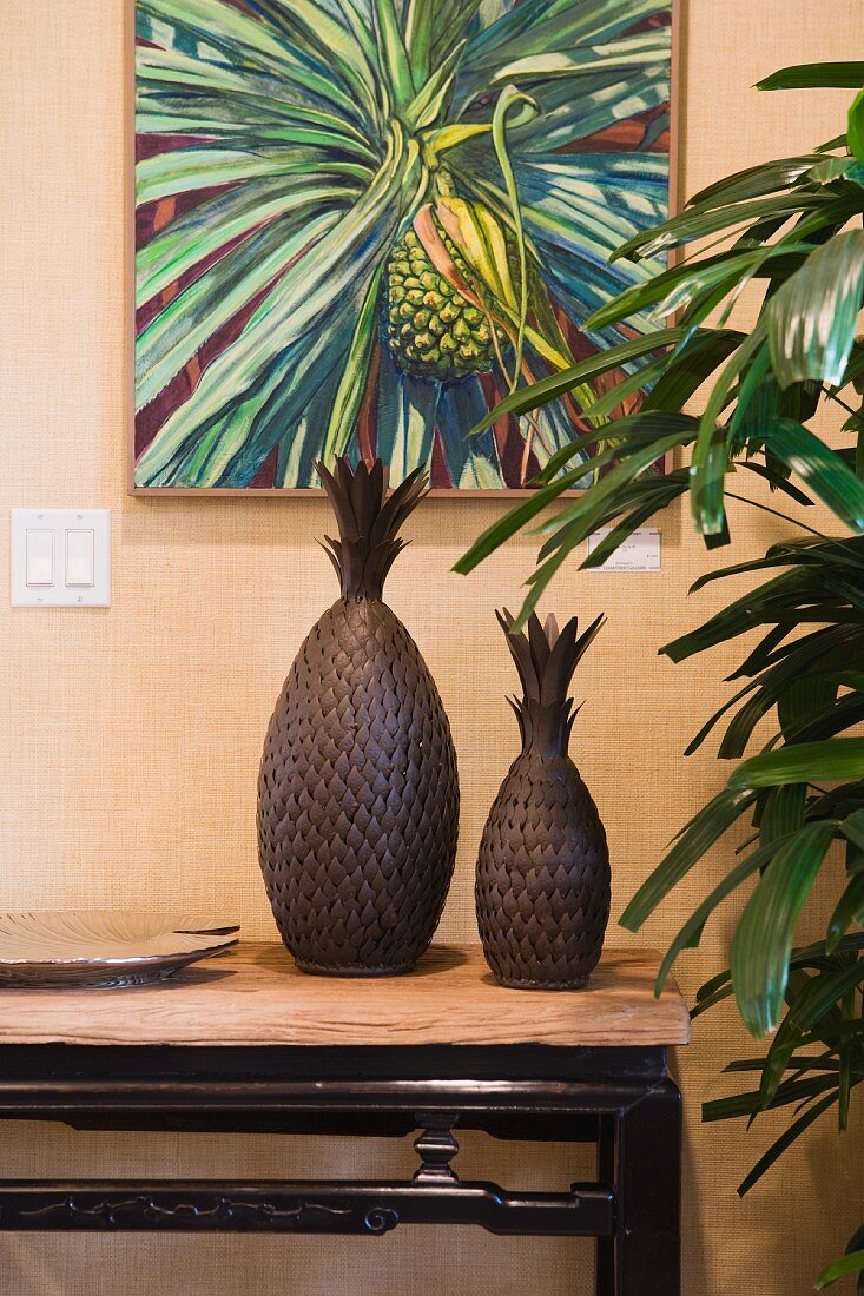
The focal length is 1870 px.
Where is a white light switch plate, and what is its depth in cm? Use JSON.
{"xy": [61, 557], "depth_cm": 229.4}
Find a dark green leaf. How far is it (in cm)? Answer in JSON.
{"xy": [773, 927], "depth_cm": 148.9}
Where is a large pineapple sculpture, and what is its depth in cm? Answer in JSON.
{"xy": [360, 762], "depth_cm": 192.7}
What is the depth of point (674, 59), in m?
2.25
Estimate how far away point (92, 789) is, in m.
2.29
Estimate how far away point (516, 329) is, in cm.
226.3
